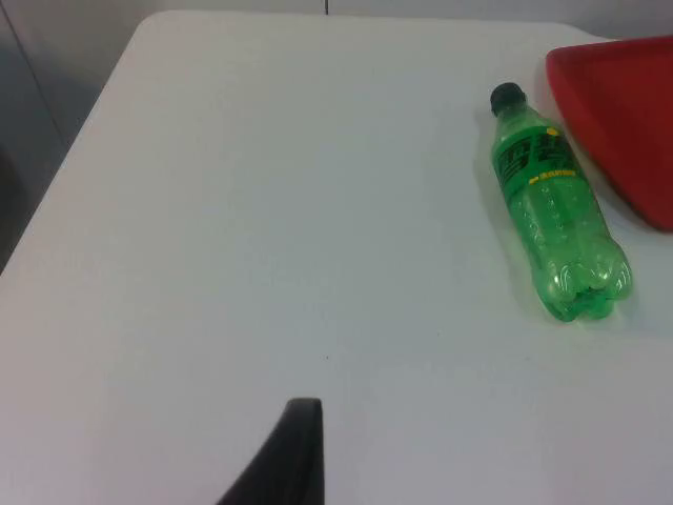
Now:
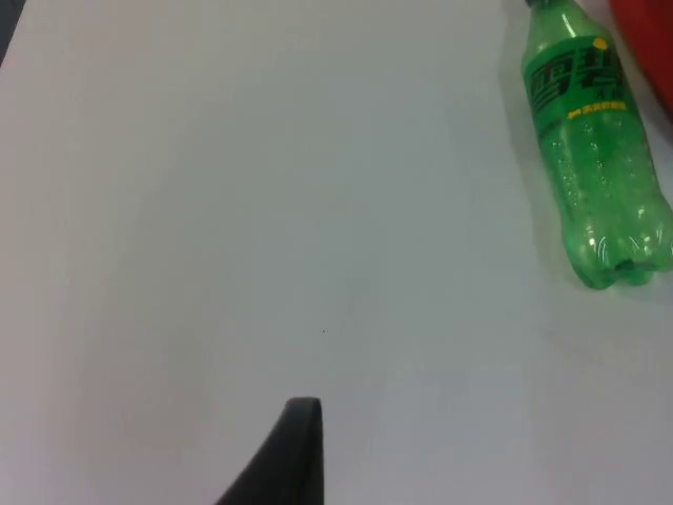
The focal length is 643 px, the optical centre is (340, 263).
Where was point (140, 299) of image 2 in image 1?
[166, 327]
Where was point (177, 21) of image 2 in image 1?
[211, 129]
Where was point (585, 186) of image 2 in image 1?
[546, 231]
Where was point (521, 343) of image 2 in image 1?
[501, 364]
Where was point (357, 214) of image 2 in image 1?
[356, 264]
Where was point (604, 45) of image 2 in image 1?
[555, 133]
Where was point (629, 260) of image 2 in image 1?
[588, 287]
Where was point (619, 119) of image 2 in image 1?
[570, 182]
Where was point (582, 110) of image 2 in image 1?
[539, 177]
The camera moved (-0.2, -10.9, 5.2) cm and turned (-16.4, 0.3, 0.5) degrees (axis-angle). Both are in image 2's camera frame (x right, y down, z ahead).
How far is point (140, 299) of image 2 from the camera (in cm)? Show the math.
In image 1: (166, 327)
Lens distortion: small
Without the rotation = (166, 327) rotated by (16.4, -0.3, -0.5) degrees = (160, 143)
Parallax in y = 143 - 299 = -156 px
Pixels from centre = 143 - 263 = -120 px
Depth = (focal length * move down - pixels from centre * move ahead) / parallax = (643 * (-10.9) - (-120) * 5.2) / (-156) = (-7008.7 - (-624)) / (-156) = -6384.7 / (-156) = 40.9 cm
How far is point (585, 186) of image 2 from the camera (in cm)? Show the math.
In image 1: (546, 231)
Lens distortion: small
Without the rotation = (546, 231) rotated by (16.4, -0.3, -0.5) degrees = (553, 37)
Parallax in y = 37 - 186 = -149 px
Pixels from centre = 37 - 263 = -226 px
Depth = (focal length * move down - pixels from centre * move ahead) / parallax = (643 * (-10.9) - (-226) * 5.2) / (-149) = (-7008.7 - (-1175.2)) / (-149) = -5833.5 / (-149) = 39.2 cm
